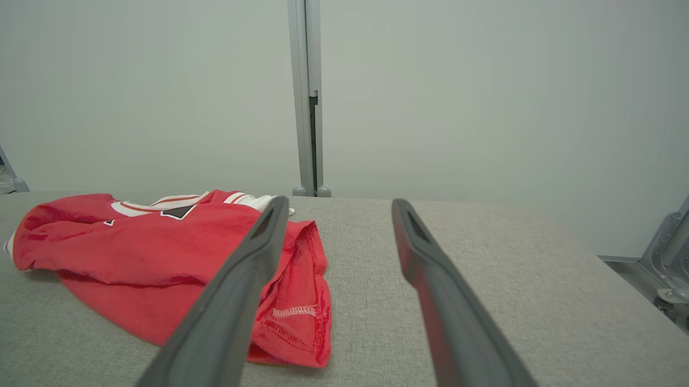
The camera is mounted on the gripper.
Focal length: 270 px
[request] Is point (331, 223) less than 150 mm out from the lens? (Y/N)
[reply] N
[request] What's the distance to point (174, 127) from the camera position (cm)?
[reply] approximately 70.3 cm
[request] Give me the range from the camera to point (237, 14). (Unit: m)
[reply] approximately 0.573 m
